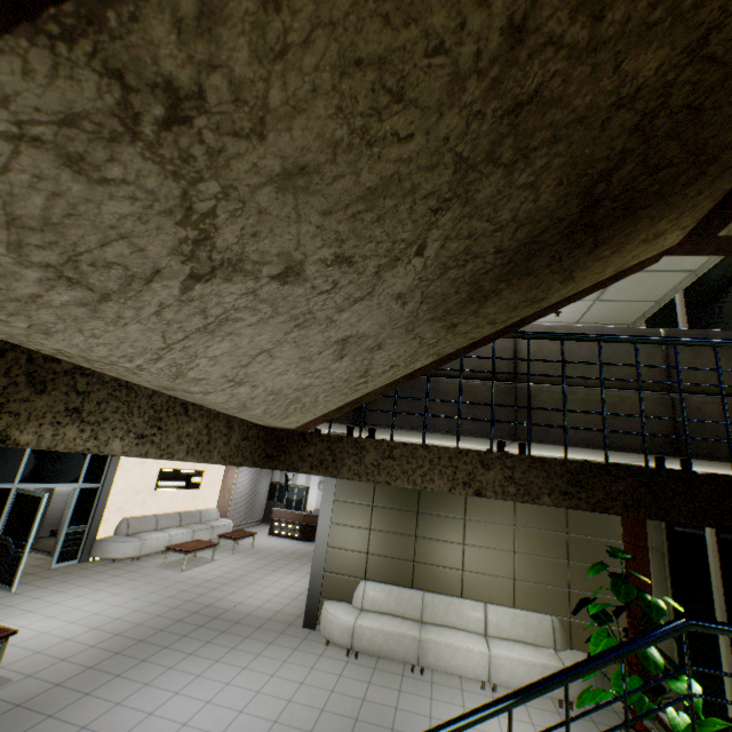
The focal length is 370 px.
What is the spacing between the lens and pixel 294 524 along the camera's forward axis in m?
16.8

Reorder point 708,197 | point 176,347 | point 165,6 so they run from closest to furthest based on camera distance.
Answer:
point 165,6 → point 176,347 → point 708,197

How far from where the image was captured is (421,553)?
307 inches

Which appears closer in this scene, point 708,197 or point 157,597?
point 708,197

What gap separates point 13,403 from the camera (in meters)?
1.11

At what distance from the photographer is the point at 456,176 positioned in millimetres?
1079

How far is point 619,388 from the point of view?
2783 mm

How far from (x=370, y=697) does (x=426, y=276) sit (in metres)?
6.84

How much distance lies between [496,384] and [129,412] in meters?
2.45

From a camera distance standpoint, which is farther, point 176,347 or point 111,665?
point 111,665

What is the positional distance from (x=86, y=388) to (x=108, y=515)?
1225 cm

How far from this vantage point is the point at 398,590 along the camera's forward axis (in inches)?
297

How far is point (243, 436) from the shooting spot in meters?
2.41

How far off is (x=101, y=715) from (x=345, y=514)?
482 cm

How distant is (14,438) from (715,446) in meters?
3.74

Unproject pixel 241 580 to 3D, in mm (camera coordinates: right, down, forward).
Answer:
(-3475, 6006, 10250)

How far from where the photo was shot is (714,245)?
2.54m

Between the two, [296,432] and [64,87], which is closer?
[64,87]

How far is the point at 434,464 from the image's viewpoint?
97.6 inches

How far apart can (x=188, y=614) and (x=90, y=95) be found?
9634 millimetres

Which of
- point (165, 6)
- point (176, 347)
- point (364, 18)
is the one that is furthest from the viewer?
point (176, 347)

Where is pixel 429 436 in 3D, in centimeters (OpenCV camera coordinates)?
(54, 60, 310)

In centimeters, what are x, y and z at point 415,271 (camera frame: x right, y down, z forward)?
(20, -37, 145)
